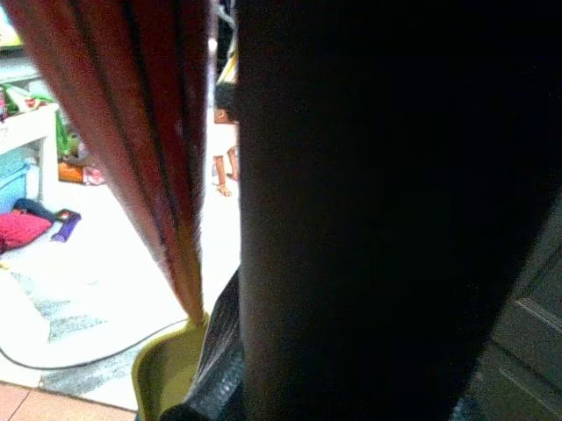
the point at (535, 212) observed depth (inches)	2
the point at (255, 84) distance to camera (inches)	2
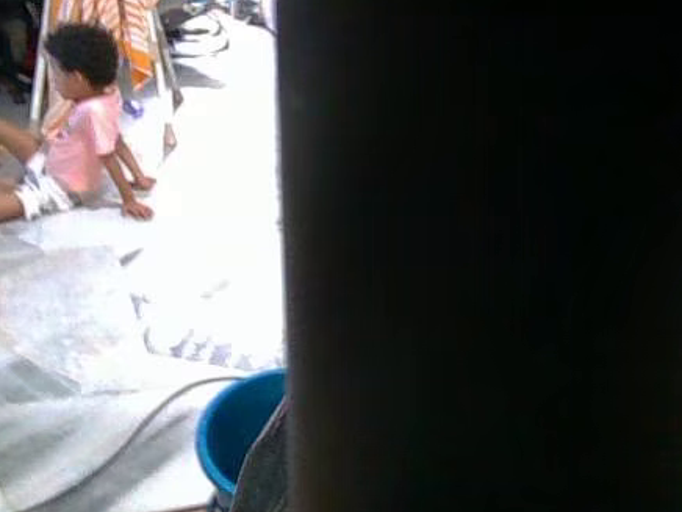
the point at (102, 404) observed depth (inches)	48
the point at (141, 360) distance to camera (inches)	52
